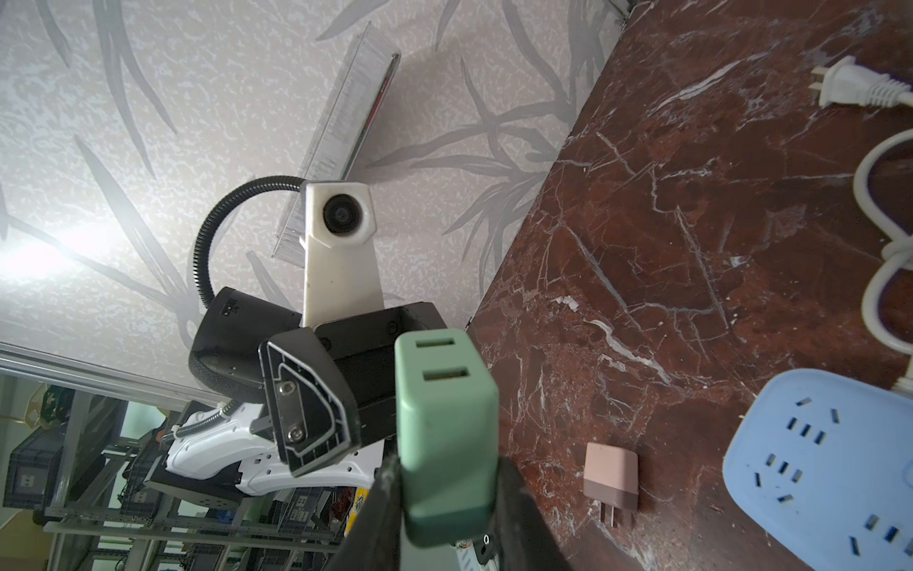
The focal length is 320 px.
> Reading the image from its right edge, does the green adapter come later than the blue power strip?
yes
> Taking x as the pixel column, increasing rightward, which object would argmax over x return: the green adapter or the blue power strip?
the blue power strip
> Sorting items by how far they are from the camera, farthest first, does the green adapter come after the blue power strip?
yes
